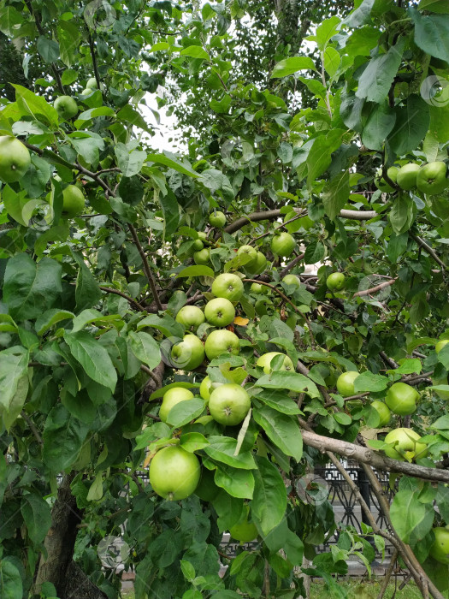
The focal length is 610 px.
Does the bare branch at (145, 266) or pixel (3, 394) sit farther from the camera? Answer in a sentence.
My answer is the bare branch at (145, 266).

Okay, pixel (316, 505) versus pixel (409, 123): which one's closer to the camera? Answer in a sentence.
Pixel (409, 123) is the nearer one.

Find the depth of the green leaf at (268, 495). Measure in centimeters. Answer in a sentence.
I'd estimate 72.6 cm.

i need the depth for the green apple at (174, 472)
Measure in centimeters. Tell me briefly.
Depth: 71.6 cm.

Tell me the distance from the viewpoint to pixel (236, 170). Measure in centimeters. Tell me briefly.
Approximately 150.4 cm.

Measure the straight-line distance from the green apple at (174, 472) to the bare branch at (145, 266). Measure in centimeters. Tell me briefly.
Best guess: 46.1 cm.

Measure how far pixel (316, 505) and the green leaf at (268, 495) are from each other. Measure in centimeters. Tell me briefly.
Roughly 55.8 cm.

